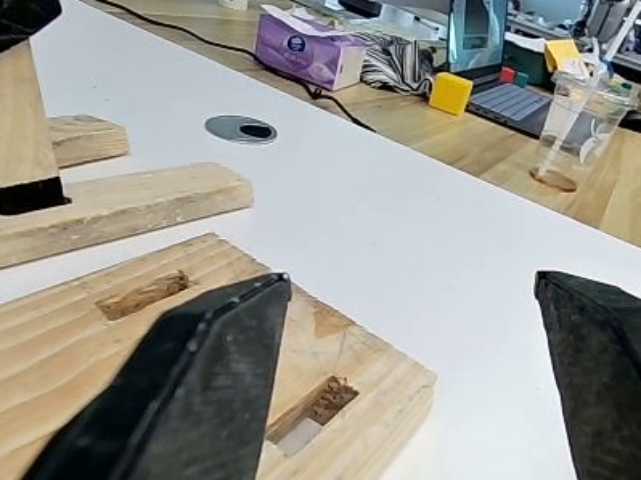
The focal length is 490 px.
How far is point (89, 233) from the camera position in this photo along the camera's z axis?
0.275m

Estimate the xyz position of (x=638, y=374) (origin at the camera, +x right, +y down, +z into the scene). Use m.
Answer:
(0.040, 0.017, 0.055)

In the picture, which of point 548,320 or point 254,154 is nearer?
point 548,320

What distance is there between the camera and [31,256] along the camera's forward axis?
0.260 meters

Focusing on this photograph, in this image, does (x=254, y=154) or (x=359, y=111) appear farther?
(x=359, y=111)

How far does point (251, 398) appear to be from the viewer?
0.083m

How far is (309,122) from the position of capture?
50.4cm

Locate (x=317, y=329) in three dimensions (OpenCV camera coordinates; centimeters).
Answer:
(-0.1, 3.7, 19.9)

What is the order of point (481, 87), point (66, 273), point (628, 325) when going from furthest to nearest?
1. point (481, 87)
2. point (66, 273)
3. point (628, 325)

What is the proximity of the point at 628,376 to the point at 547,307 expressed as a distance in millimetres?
36

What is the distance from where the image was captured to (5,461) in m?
0.145

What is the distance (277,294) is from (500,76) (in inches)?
41.94

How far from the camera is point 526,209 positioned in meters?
0.424

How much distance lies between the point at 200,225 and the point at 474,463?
0.210 m

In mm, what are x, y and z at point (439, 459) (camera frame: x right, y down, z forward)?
(47, 88, 184)

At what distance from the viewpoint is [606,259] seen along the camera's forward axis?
1.205 feet

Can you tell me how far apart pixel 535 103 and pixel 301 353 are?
0.831 meters

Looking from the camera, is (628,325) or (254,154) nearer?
(628,325)

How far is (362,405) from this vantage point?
0.169 meters

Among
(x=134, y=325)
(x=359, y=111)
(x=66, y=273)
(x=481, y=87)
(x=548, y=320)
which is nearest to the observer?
(x=548, y=320)

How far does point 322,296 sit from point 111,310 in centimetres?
10.5

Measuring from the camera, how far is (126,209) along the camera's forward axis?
0.285 meters

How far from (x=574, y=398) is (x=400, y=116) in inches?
24.19
